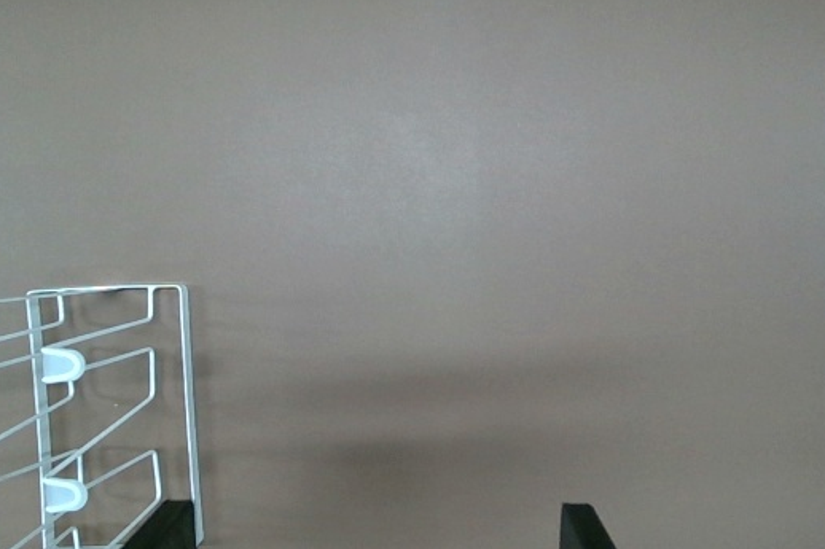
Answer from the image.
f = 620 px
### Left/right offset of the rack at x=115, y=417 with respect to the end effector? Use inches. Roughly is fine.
Left by 10 inches.

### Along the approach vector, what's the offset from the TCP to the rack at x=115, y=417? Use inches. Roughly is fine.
14 inches.

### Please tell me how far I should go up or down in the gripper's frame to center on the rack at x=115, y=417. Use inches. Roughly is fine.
Down by 3 inches.

